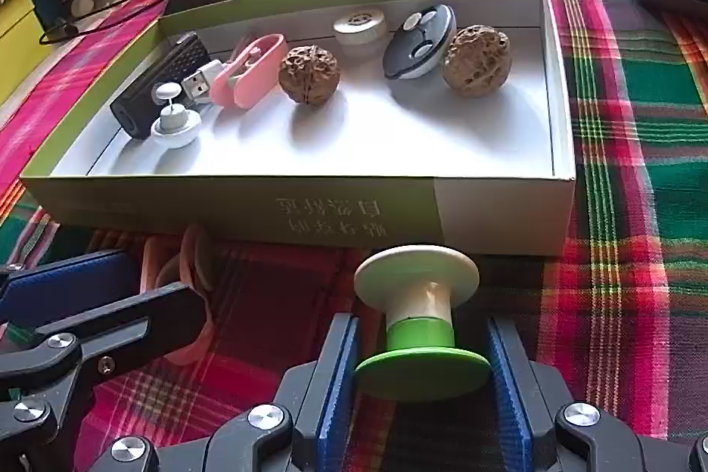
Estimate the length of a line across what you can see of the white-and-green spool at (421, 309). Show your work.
Real size ~ 3.9 cm
Edge pixels: (420, 245), (423, 401)
Size in the image = sqrt((423 - 420)**2 + (401 - 245)**2) = 156 px
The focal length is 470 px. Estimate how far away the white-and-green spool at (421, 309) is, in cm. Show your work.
Depth = focal length * real size / size in the image = 470 * 3.9 / 156 = 11.8 cm
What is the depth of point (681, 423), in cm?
10.2
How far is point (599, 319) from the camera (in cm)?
12.6
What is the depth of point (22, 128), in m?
0.286
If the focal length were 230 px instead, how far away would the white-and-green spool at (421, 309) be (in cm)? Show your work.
Depth = focal length * real size / size in the image = 230 * 3.9 / 156 = 5.8 cm
